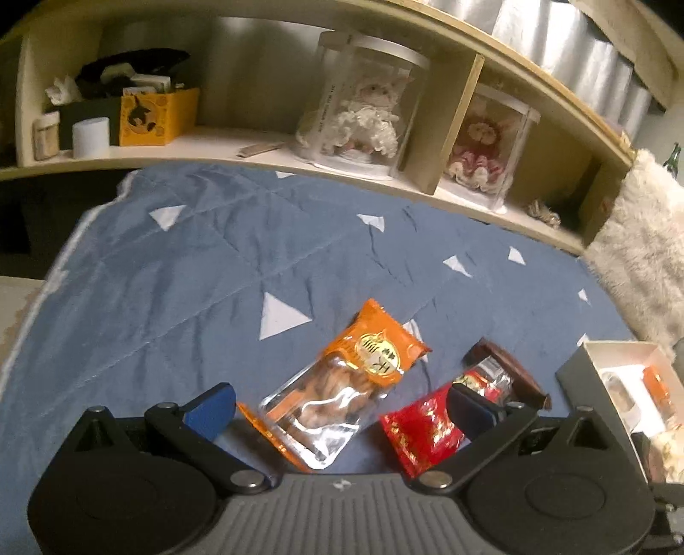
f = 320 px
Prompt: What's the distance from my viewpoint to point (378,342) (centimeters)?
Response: Approximately 19.4 cm.

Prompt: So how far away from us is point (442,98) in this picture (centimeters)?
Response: Approximately 38.7 cm.

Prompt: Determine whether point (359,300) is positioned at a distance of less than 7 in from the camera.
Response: No.

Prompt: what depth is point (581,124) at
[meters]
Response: Approximately 0.392 m.

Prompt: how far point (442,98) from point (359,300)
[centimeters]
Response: Approximately 36.9 cm.

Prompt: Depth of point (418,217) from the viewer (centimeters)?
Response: Approximately 39.7 cm.

